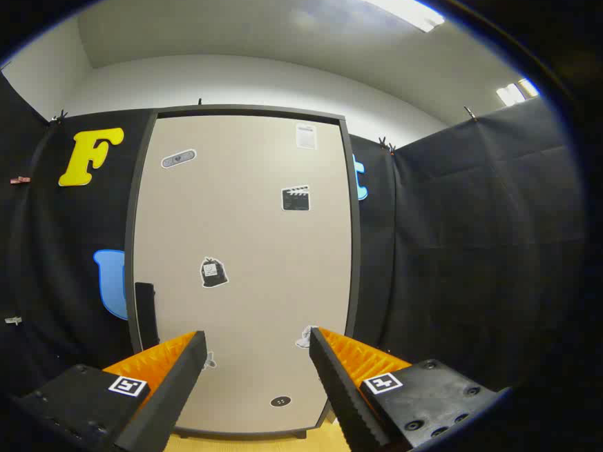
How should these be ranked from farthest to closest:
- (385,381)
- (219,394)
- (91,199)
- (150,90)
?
1. (150,90)
2. (91,199)
3. (219,394)
4. (385,381)

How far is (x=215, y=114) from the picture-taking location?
331 mm

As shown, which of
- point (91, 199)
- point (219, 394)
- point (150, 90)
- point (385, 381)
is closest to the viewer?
point (385, 381)

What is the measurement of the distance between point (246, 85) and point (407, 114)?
1208 millimetres

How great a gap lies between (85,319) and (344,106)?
171.9 centimetres

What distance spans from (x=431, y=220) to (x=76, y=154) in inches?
58.28

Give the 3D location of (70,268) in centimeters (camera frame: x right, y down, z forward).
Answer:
(-77.8, 16.3, 45.5)

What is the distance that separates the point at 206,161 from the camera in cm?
30.9

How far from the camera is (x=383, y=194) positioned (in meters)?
1.03

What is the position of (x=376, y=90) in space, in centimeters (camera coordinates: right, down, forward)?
(62.4, -115.8, 134.9)

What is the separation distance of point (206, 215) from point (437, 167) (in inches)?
36.72

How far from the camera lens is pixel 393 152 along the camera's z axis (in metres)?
1.06

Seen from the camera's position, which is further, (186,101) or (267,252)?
(186,101)

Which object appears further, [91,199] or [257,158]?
[91,199]

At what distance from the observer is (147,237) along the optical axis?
270mm

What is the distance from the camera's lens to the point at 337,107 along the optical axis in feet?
3.75

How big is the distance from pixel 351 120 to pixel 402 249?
0.84 m

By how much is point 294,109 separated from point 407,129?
1355 mm

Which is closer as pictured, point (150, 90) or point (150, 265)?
point (150, 265)

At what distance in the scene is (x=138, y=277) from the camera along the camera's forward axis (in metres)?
0.26

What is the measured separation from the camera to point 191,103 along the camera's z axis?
2.684 feet

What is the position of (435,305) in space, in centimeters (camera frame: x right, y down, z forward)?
(54.6, 33.7, 72.6)

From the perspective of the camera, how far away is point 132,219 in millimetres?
268
